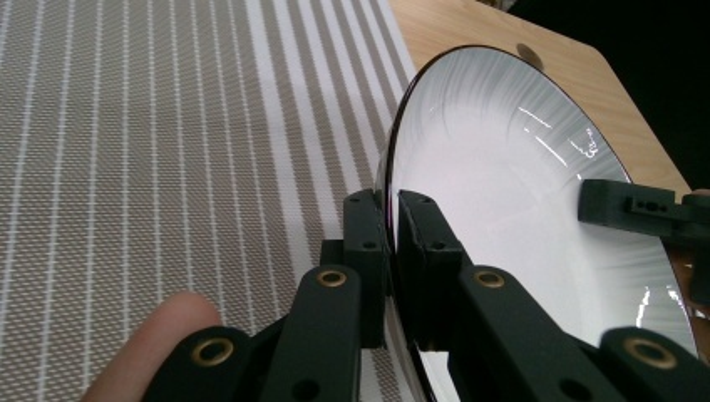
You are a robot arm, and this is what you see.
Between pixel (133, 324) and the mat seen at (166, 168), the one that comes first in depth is pixel (133, 324).
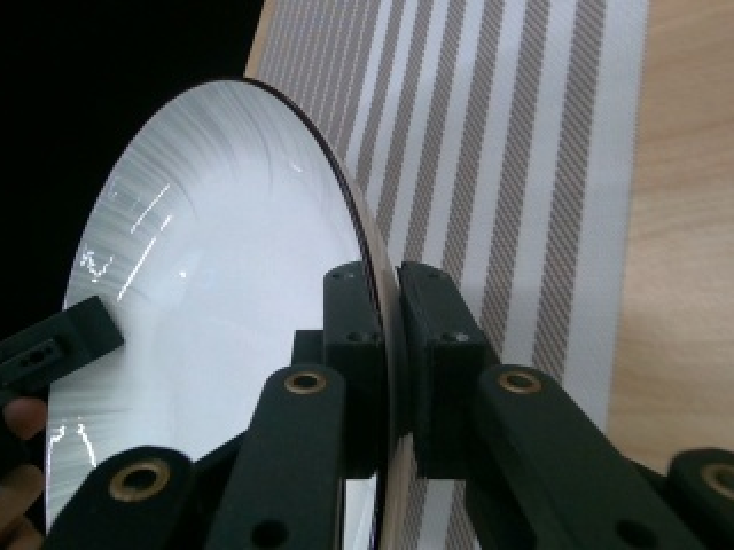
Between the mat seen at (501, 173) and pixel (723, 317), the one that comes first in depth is pixel (723, 317).
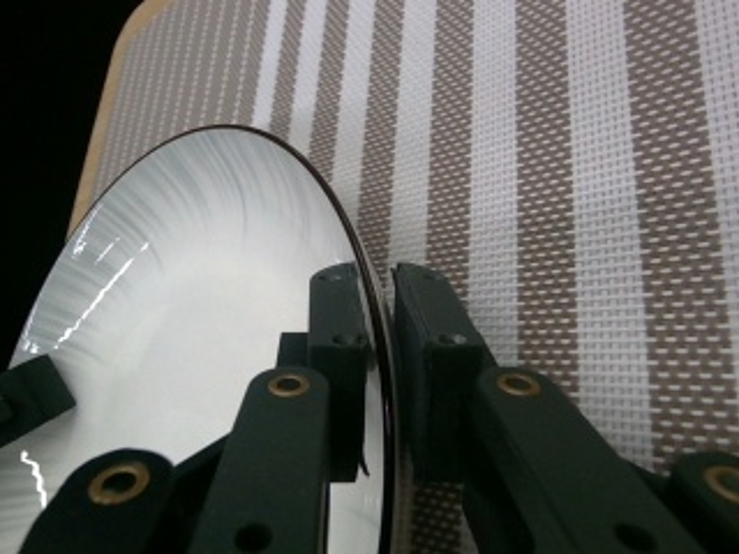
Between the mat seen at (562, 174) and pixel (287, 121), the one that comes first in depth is the mat seen at (562, 174).
